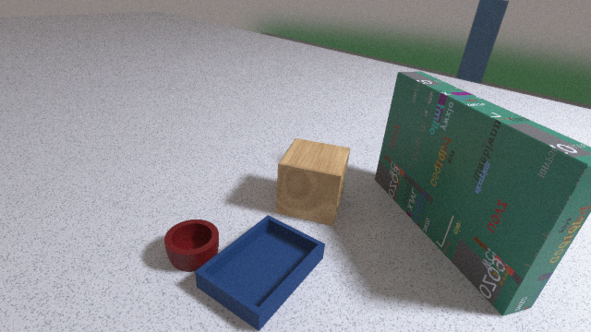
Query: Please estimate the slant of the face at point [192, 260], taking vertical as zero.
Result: 3°
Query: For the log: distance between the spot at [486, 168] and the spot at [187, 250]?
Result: 21.4 cm
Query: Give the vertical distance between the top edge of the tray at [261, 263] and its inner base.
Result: 1.1 cm
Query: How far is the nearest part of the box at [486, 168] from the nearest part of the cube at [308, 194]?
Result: 4.7 cm
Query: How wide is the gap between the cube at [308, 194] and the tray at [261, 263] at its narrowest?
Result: 2.3 cm
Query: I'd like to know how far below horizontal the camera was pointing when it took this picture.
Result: 30°
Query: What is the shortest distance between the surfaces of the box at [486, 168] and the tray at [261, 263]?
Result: 9.9 cm
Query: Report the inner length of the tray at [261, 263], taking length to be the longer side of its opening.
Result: 7.1 cm
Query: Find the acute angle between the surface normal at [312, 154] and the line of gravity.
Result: 0°
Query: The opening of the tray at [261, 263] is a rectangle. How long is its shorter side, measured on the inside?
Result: 4.8 cm
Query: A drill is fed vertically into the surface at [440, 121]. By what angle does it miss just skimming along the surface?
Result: 0°
